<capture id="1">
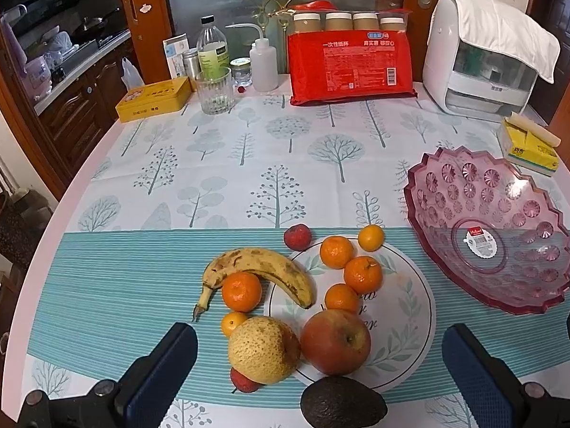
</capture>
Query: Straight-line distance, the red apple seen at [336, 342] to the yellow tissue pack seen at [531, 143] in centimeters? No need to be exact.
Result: 56 centimetres
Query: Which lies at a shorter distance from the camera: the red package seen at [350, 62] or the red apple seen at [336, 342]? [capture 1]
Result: The red apple
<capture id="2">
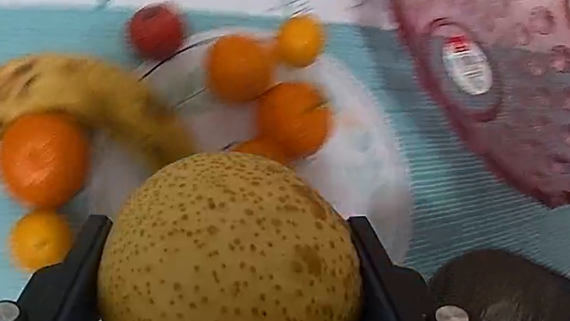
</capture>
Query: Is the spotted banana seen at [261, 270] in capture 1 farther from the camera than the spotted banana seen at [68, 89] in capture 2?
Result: Yes
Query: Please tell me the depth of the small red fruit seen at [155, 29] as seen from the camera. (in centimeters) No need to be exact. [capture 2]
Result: 25 centimetres
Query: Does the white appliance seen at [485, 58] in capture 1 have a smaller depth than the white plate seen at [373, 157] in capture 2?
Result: No
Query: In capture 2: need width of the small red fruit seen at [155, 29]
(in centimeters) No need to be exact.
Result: 3 centimetres
